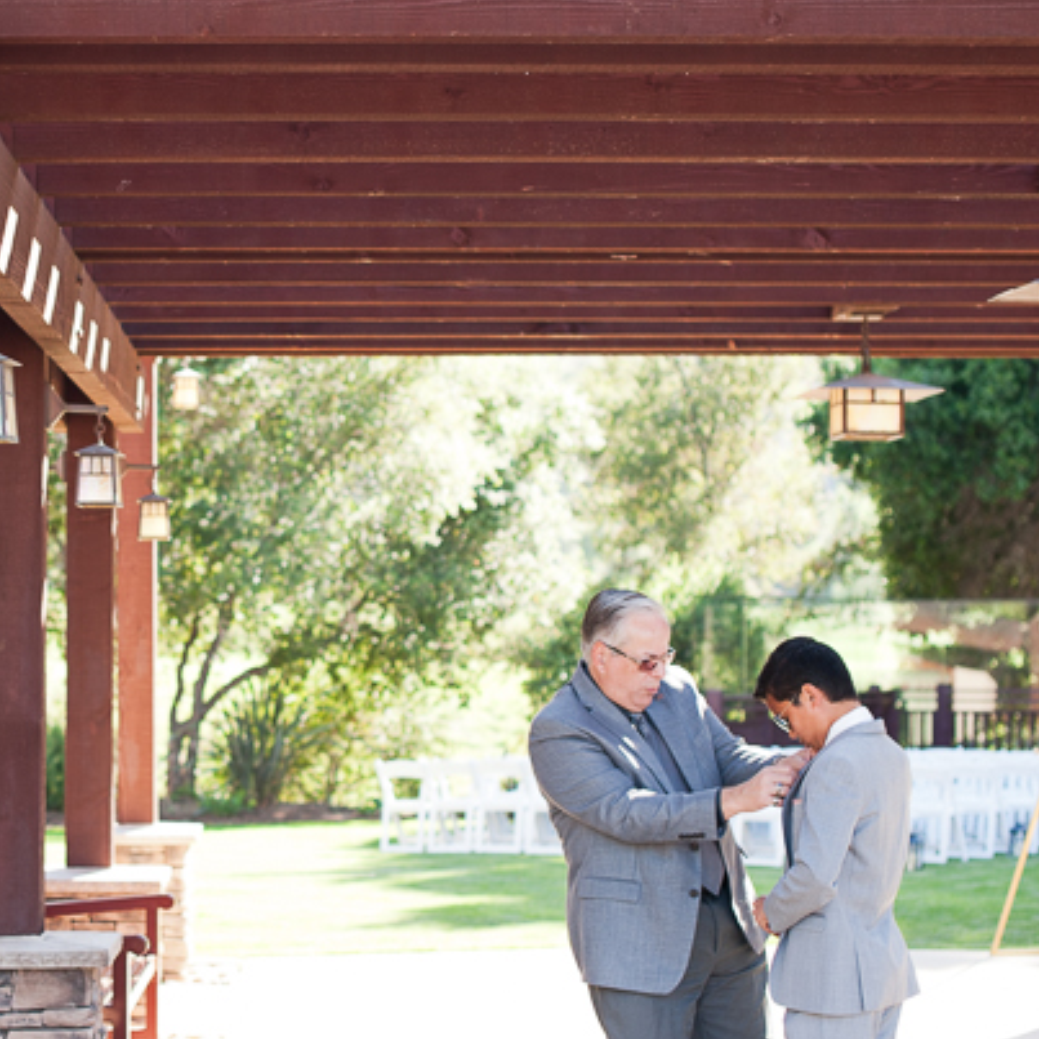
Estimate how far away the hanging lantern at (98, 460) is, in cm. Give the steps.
Opposite edges: (98, 414), (98, 508)
Real size ≈ 38.5 cm
Size in the image = 508 - 414 = 94 px
Focal length ≈ 1760 px
Depth = focal length · real size / size in the image = 1760 · 38.5 / 94 = 720.9 cm
